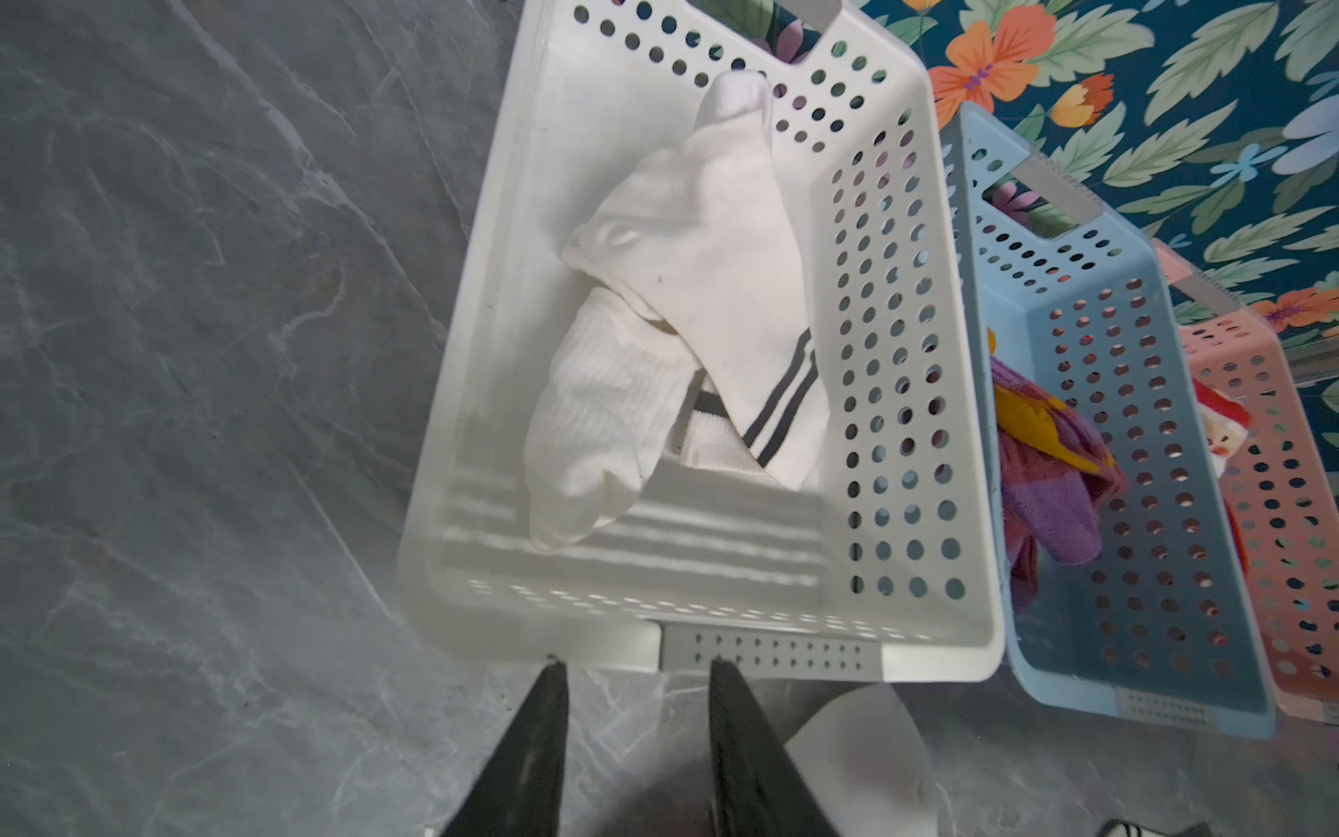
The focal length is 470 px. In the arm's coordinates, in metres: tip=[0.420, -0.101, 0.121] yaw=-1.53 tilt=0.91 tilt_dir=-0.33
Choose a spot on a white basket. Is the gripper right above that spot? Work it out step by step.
White basket: at (722, 568)
Going straight down, the gripper lands at: (535, 648)
Error right in the picture ≈ 0.085 m
Error up in the picture ≈ 0.031 m
Picture right, in the arm's axes = (cos(yaw), sin(yaw)) = (cos(-1.53), sin(-1.53)) = (0.041, -0.999)
Picture up, in the arm's axes = (-sin(yaw), cos(yaw)) = (0.999, 0.041)
Move = error right × picture right + error up × picture up = 0.085 × (0.041, -0.999) + 0.031 × (0.999, 0.041) = (0.034, -0.084) m
New position = tip + move = (0.420, -0.101) + (0.034, -0.084) = (0.454, -0.185) m
Length of the move = √(0.034² + (-0.084)²) = 0.091 m
Lined up (within 0.02 m)? 0.091 ≥ 0.02, so no
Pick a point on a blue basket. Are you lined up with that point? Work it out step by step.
Blue basket: at (1137, 637)
Going straight down, the gripper lands at: (535, 648)
Error right in the picture ≈ 0.363 m
Error up in the picture ≈ -0.004 m
Picture right, in the arm's axes = (cos(yaw), sin(yaw)) = (cos(-1.53), sin(-1.53)) = (0.041, -0.999)
Picture up, in the arm's axes = (-sin(yaw), cos(yaw)) = (0.999, 0.041)
Move = error right × picture right + error up × picture up = 0.363 × (0.041, -0.999) + (-0.004) × (0.999, 0.041) = (0.011, -0.363) m
New position = tip + move = (0.420, -0.101) + (0.011, -0.363) = (0.431, -0.464) m
Length of the move = √(0.011² + (-0.363)²) = 0.363 m
Lined up (within 0.02 m)? 0.363 ≥ 0.02, so no
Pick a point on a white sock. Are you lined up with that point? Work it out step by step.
White sock: at (625, 367)
Going straight down, the gripper lands at: (535, 648)
Error right in the picture ≈ 0.020 m
Error up in the picture ≈ 0.102 m
Picture right, in the arm's axes = (cos(yaw), sin(yaw)) = (cos(-1.53), sin(-1.53)) = (0.041, -0.999)
Picture up, in the arm's axes = (-sin(yaw), cos(yaw)) = (0.999, 0.041)
Move = error right × picture right + error up × picture up = 0.020 × (0.041, -0.999) + 0.102 × (0.999, 0.041) = (0.103, -0.016) m
New position = tip + move = (0.420, -0.101) + (0.103, -0.016) = (0.523, -0.117) m
Length of the move = √(0.103² + (-0.016)²) = 0.104 m
Lined up (within 0.02 m)? 0.104 ≥ 0.02, so no
